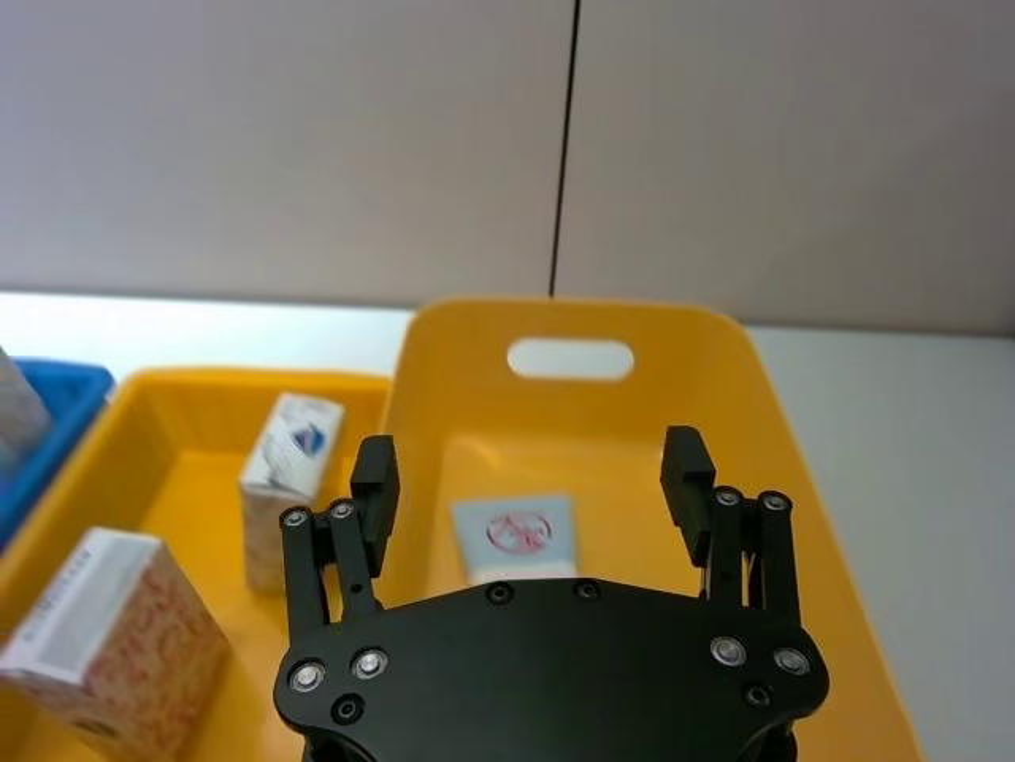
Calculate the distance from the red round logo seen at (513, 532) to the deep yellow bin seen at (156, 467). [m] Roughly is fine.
Close to 0.24 m.
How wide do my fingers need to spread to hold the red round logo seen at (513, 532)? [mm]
That'd be about 39 mm.
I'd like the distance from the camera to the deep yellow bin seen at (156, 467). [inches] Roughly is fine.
I'd estimate 16 in.
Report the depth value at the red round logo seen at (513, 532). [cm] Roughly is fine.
The camera is 38 cm from the red round logo seen at (513, 532).
